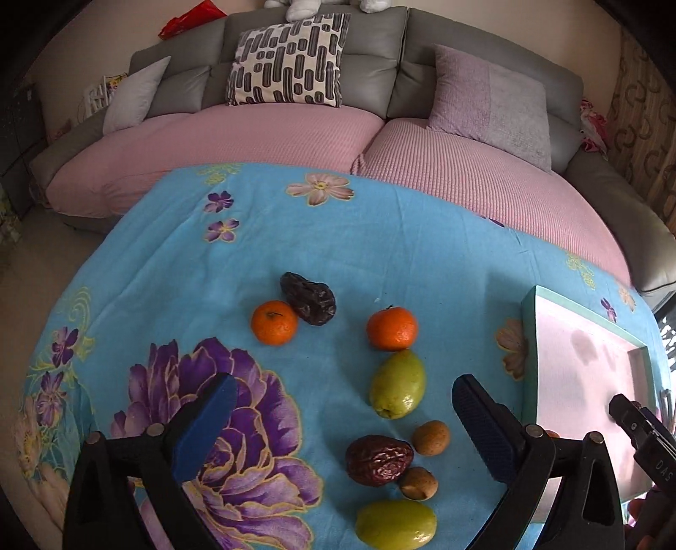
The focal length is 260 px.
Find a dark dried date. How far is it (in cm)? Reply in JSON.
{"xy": [309, 298], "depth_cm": 19.6}
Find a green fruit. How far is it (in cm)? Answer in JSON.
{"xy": [397, 384], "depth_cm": 15.9}
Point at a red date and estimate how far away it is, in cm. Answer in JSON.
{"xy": [379, 460], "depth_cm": 13.4}
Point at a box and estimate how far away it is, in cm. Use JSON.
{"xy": [528, 322], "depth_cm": 21.4}
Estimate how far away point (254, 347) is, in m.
0.197
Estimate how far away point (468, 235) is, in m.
0.299
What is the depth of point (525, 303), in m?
0.232
